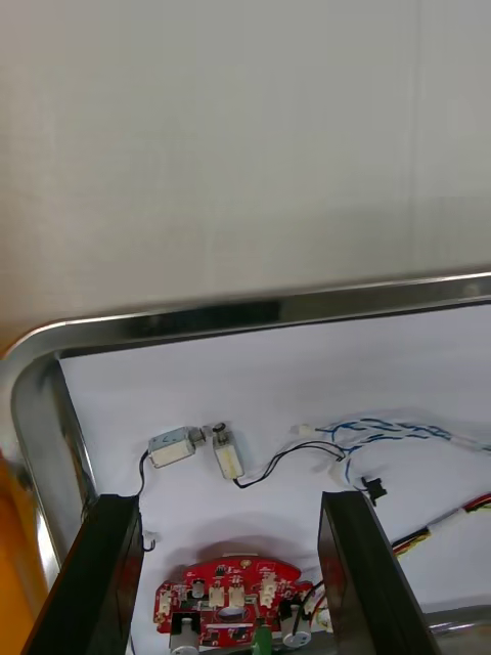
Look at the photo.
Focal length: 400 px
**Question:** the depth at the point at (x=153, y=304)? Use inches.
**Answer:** 7.3 in.

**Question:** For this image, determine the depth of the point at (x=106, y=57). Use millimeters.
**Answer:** 154 mm.

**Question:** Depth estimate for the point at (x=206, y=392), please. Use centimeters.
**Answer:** 19.7 cm.

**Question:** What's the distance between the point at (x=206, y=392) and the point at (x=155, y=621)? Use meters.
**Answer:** 0.146 m.

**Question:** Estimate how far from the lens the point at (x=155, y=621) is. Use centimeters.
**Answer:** 22.9 cm.

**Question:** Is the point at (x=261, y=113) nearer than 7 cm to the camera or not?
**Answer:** No.

